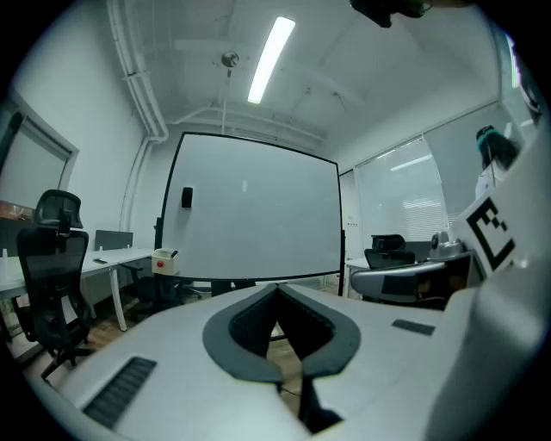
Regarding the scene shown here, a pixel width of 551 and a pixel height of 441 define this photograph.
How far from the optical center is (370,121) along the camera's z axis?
66.78 inches

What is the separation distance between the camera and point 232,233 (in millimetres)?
695

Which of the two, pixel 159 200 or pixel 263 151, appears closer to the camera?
pixel 263 151

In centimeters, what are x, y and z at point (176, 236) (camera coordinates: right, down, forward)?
(-52.2, 8.6, 59.9)

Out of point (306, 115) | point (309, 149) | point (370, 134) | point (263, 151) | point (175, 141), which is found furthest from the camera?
point (309, 149)

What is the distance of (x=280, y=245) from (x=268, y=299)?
2.279 ft

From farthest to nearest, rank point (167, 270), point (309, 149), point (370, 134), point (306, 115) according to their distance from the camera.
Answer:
point (309, 149) > point (306, 115) > point (370, 134) > point (167, 270)

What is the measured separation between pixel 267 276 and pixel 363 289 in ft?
2.25

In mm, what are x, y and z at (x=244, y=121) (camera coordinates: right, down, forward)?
(-645, -2107, 2327)

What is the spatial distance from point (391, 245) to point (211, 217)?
1461 mm

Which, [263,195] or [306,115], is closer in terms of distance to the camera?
[263,195]

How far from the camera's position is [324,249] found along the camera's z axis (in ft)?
2.87

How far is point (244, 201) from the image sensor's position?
73.6 centimetres

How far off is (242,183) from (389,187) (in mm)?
2181

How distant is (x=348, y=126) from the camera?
2.17 meters

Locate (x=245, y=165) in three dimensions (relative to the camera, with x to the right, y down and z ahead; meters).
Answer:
(-0.178, -0.338, 0.760)

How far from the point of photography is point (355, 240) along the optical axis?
7.309ft

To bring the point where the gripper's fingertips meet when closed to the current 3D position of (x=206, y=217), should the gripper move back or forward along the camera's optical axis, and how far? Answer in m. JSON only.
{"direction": "forward", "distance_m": 0.550}

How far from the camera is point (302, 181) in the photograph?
876 mm

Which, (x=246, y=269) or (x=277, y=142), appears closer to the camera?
(x=246, y=269)

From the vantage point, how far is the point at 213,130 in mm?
2211

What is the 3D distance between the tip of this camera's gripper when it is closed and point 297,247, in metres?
0.72

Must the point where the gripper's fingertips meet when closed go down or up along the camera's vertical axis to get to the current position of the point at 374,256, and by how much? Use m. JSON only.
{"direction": "down", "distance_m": 0.305}

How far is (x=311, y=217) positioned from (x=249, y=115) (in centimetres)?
256.7

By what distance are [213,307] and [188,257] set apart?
70.8 cm

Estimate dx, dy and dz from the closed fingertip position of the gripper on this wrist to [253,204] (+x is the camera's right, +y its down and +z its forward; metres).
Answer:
(-0.131, -0.146, 0.640)

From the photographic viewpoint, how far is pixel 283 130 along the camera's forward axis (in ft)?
8.70
